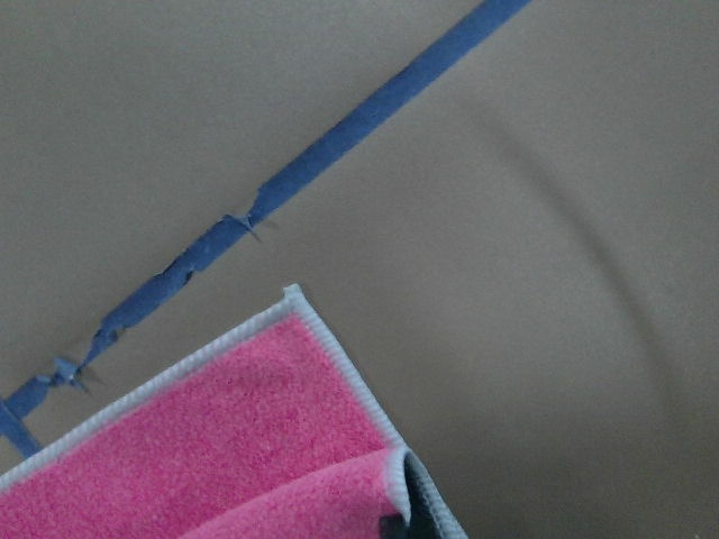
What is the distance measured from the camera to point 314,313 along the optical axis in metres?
0.189

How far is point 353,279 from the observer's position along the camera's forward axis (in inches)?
7.40

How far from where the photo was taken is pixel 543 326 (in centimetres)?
18.5

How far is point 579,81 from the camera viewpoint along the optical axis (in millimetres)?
176

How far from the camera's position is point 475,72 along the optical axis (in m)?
0.178

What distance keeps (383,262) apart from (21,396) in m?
0.151

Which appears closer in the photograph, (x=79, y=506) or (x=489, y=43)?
(x=489, y=43)

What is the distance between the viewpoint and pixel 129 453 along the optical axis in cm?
19.8

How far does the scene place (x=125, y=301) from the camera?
0.639ft

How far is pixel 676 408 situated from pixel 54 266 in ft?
0.767

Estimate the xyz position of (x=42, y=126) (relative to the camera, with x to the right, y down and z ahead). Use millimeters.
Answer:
(-117, -52, 190)

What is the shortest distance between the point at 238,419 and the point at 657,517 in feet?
0.518

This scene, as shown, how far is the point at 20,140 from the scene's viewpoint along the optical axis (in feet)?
0.628

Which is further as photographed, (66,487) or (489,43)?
(66,487)

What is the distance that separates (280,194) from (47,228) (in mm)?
89

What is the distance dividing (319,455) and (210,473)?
0.042 meters

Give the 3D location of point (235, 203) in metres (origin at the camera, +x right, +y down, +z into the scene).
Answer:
(-0.045, -0.023, 0.188)

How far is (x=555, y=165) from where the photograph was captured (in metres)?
0.179

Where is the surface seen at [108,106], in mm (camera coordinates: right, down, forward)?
(-91, -59, 188)

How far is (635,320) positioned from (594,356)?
0.061ft
